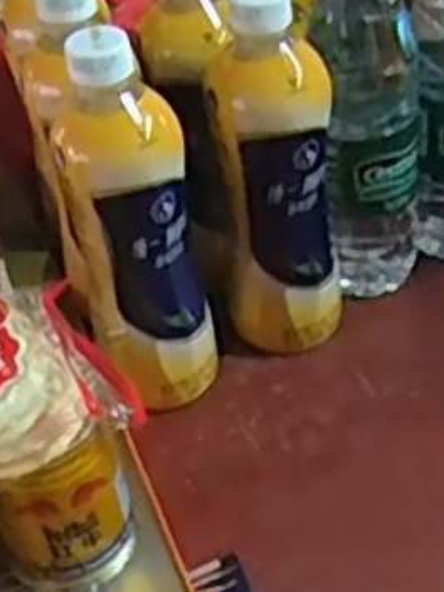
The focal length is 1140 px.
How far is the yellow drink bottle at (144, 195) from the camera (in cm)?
56.2
